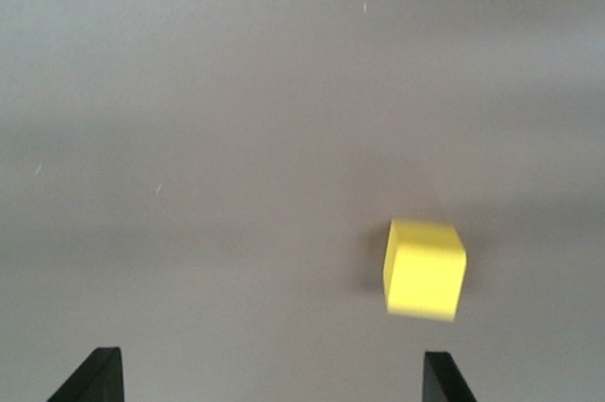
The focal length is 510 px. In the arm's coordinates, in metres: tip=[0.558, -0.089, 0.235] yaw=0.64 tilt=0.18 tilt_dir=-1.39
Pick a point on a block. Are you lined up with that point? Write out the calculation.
Block: at (425, 269)
Going straight down, the gripper lands at: (319, 168)
Error right in the picture ≈ 0.077 m
Error up in the picture ≈ -0.060 m
Picture right, in the arm's axes = (cos(yaw), sin(yaw)) = (cos(0.64), sin(0.64)) = (0.802, 0.597)
Picture up, in the arm's axes = (-sin(yaw), cos(yaw)) = (-0.597, 0.802)
Move = error right × picture right + error up × picture up = 0.077 × (0.802, 0.597) + (-0.060) × (-0.597, 0.802) = (0.098, -0.002) m
Goal = tip + move = (0.558, -0.089) + (0.098, -0.002) = (0.656, -0.091) m
Length of the move = √(0.098² + (-0.002)²) = 0.098 m
Lined up (within 0.02 m)? 0.098 ≥ 0.02, so no
